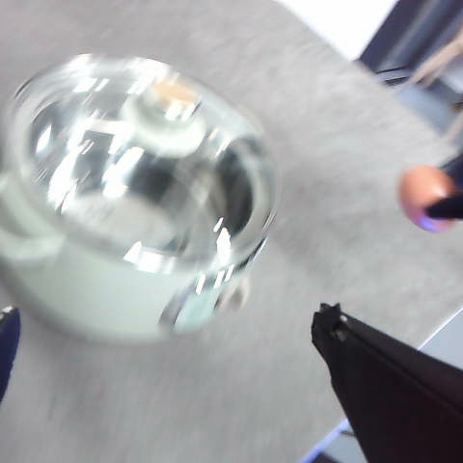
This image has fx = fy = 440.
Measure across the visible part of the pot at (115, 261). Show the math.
Actual size: about 21.8 cm
Opposite edges: (0, 154), (260, 250)
Size in the image = sqrt((260 - 0)^2 + (250 - 154)^2) = 277 px
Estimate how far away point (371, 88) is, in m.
0.931
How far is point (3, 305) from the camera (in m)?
0.398
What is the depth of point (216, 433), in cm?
38.2
